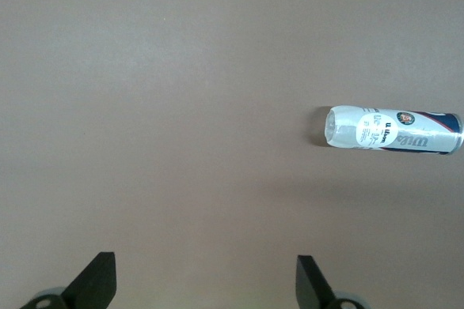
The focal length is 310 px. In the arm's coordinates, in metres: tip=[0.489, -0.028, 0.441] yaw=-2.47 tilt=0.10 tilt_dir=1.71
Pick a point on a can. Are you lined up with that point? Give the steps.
Can: at (355, 127)
Going straight down, the gripper lands at: (232, 149)
Gap right in the picture ≈ 0.211 m
Gap up in the picture ≈ 0.045 m
Picture right, in the arm's axes = (cos(yaw), sin(yaw)) = (cos(-2.47), sin(-2.47)) = (-0.783, -0.622)
Picture up, in the arm's axes = (-sin(yaw), cos(yaw)) = (0.622, -0.783)
Move = gap right × picture right + gap up × picture up = 0.211 × (-0.783, -0.622) + 0.045 × (0.622, -0.783) = (-0.137, -0.166) m
New position = tip + move = (0.489, -0.028) + (-0.137, -0.166) = (0.352, -0.194) m
Length of the move = √((-0.137)² + (-0.166)²) = 0.215 m
Lined up (within 0.02 m)? 0.215 ≥ 0.02, so no
